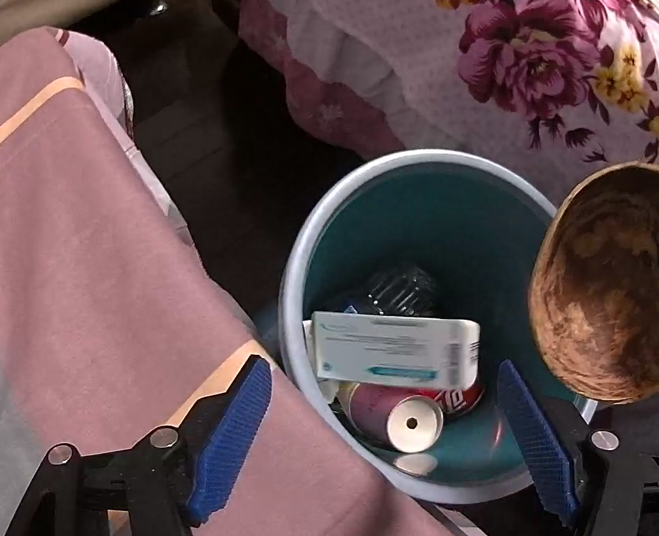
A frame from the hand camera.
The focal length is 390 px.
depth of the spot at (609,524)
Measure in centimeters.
4.2 centimeters
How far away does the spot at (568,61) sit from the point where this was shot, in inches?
8.6 inches
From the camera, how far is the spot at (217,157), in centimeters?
77.1 centimeters
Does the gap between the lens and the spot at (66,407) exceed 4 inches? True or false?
true
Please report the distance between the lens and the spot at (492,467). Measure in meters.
0.219 meters
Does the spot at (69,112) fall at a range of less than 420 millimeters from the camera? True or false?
true
